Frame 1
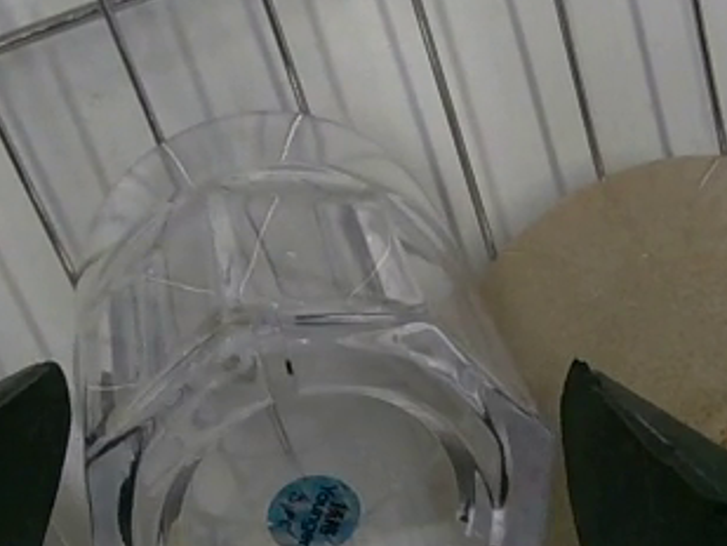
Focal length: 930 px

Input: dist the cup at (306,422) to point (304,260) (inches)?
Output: 1.0 inches
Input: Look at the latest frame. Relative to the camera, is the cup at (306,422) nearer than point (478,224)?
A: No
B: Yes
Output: B
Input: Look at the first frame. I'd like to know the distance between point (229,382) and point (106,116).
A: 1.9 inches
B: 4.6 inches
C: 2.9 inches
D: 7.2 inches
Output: B
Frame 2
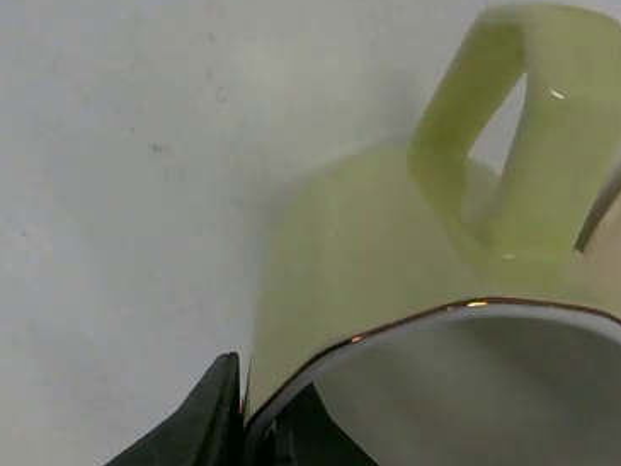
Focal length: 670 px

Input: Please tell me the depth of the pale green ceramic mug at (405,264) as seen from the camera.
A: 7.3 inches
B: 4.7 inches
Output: B
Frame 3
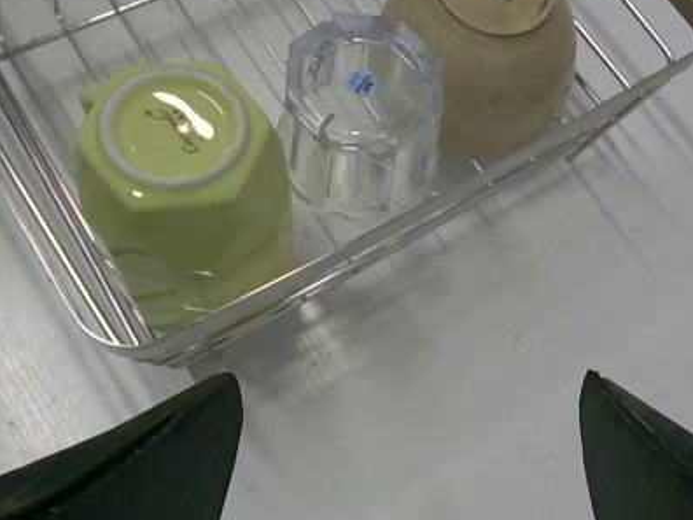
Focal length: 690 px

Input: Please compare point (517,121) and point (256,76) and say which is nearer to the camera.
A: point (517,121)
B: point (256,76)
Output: A
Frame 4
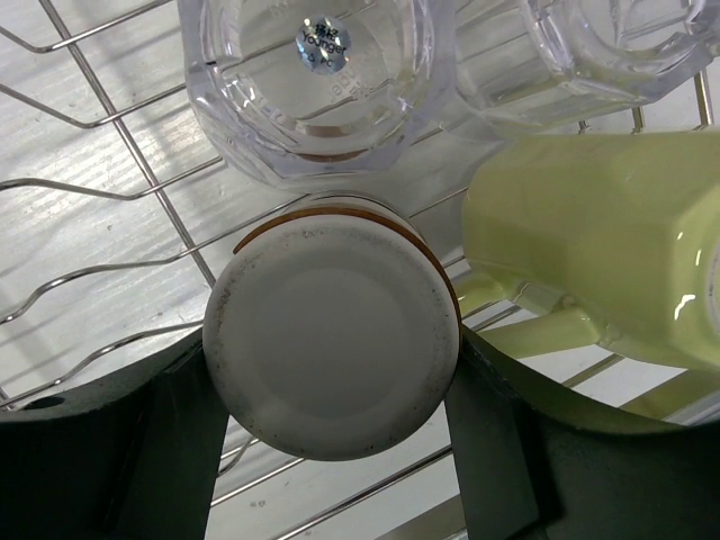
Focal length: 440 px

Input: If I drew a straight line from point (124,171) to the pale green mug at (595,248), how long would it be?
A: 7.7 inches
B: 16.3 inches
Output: A
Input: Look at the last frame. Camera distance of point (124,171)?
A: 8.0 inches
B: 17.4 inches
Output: A
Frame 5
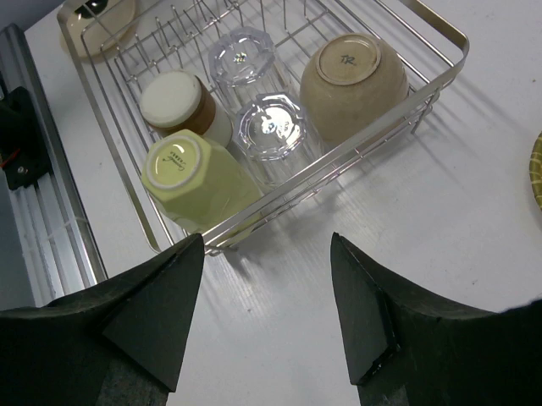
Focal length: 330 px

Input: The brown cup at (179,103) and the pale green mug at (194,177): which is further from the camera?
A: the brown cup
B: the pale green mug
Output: A
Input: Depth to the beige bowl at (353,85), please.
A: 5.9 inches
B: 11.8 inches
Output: B
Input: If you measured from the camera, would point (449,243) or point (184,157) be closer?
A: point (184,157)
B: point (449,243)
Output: A
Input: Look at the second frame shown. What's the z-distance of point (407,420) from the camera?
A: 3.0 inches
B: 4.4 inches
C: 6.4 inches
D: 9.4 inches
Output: C
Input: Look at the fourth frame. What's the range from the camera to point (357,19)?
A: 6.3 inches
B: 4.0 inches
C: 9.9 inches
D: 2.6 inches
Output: B
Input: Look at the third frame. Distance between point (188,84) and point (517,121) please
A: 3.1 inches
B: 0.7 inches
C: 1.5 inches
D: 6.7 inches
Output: D
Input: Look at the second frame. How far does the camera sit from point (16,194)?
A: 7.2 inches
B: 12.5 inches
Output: A
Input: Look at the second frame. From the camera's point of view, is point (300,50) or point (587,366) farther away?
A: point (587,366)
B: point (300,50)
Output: B
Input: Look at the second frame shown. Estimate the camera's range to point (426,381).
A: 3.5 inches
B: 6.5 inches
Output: B
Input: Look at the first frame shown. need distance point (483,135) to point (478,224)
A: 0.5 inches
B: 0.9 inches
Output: B
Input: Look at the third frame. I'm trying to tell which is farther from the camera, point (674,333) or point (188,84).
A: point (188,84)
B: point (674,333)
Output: B
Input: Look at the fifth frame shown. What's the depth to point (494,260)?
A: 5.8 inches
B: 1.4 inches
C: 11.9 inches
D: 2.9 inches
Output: C
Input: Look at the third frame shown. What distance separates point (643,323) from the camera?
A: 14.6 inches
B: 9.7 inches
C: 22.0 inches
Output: A
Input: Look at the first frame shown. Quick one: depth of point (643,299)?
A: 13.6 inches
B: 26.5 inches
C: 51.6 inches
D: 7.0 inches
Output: D
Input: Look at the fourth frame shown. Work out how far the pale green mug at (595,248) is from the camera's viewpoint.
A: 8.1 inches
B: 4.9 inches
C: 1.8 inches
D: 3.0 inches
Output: B
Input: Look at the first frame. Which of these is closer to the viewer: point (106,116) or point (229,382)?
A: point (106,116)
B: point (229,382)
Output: B
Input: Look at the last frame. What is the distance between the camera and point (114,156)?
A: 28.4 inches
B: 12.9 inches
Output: B
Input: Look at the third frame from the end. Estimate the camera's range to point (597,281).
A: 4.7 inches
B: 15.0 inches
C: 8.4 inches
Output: B
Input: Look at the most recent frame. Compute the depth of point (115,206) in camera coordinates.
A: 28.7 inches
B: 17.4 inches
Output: B
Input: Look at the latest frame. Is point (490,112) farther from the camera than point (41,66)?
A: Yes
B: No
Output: B
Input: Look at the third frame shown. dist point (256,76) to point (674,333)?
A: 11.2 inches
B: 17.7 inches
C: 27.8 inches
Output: A
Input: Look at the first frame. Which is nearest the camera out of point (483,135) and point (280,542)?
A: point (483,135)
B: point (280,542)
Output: B
